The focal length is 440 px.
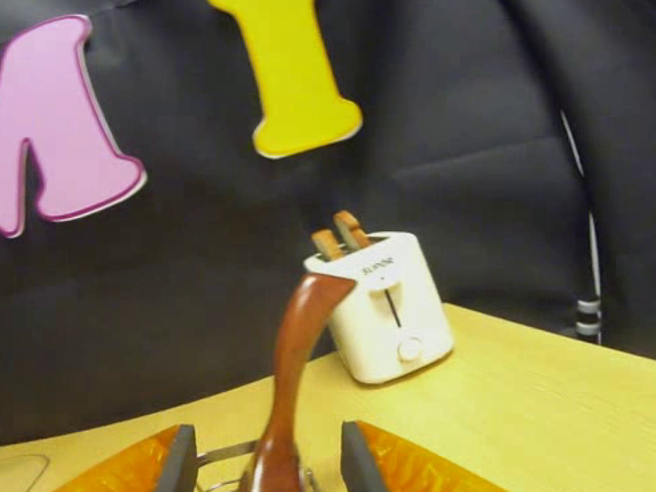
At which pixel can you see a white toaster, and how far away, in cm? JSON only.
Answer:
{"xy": [387, 307], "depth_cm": 44.4}

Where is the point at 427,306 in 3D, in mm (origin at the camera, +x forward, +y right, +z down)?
(456, 111, 74)

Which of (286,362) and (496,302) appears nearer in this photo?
(286,362)

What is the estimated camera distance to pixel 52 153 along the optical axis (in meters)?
0.458

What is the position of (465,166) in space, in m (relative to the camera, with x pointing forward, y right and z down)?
(0.614, 0.210, -0.133)

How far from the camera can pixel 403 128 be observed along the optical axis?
608 mm

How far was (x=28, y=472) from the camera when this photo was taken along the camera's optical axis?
0.409 meters

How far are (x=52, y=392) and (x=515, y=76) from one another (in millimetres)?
914

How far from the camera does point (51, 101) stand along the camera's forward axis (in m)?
0.447

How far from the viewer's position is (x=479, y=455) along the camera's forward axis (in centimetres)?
28.7

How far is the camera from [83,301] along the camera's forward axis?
0.508 meters

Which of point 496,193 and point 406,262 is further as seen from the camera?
point 496,193

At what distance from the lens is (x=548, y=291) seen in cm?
65.2

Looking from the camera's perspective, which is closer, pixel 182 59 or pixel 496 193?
pixel 182 59

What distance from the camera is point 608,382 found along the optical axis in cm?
30.6

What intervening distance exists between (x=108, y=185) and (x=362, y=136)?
36.4 centimetres

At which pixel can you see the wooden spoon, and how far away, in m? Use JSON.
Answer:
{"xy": [285, 392], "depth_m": 0.200}

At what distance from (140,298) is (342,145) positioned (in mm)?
376

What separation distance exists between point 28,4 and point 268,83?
1.305ft
